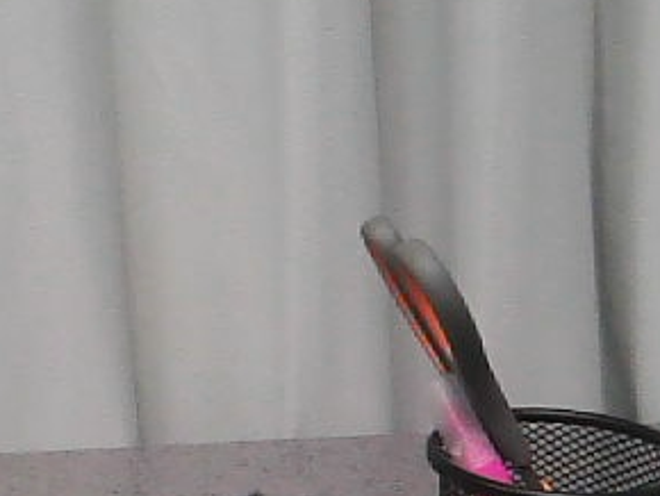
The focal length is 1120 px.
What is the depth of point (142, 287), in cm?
70.2
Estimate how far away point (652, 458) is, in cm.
40.0
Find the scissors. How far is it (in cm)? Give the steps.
Location: (422, 285)
Edges: (381, 217), (532, 475)
Size in pixels = √((532 - 381)² + (475 - 217)²) = 299 px
Physical size ≈ 10.9 cm
Distance from the camera = focal length × physical size / size in pixels = 1120 × 10.9 / 299 = 40.8 cm
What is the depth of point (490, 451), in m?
0.386
